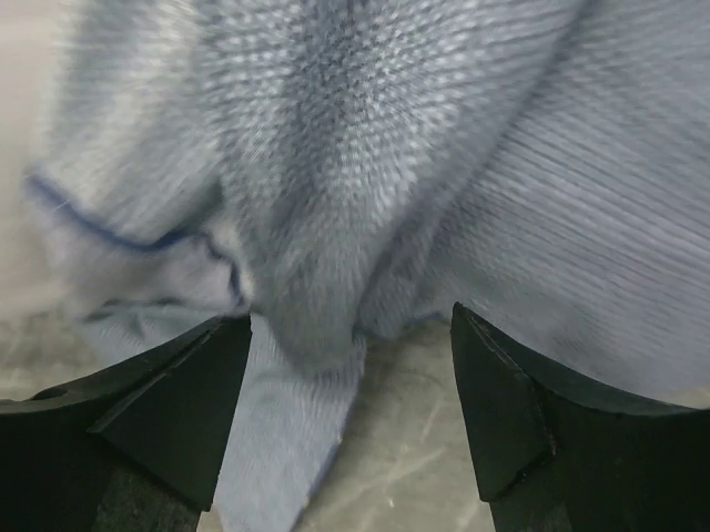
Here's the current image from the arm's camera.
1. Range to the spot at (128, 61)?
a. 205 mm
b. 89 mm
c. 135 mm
b. 89 mm
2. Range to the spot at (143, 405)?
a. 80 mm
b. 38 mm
a. 80 mm
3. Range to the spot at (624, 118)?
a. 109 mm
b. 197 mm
a. 109 mm
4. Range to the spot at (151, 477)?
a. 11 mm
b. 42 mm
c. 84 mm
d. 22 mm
c. 84 mm
